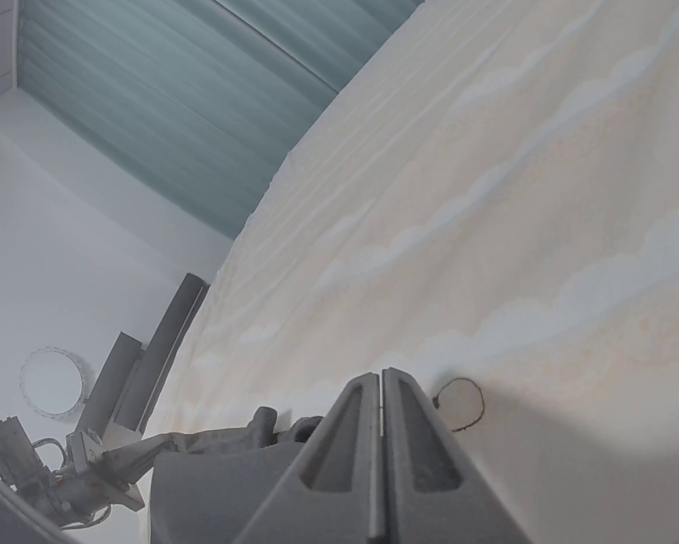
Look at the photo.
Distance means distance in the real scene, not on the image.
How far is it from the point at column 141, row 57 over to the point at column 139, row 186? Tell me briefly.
112 centimetres or so.
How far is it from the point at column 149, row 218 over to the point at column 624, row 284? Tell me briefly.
275 centimetres or so.
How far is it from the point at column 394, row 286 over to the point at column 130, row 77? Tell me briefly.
230 centimetres or so.
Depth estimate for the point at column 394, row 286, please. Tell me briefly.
15 centimetres or so.
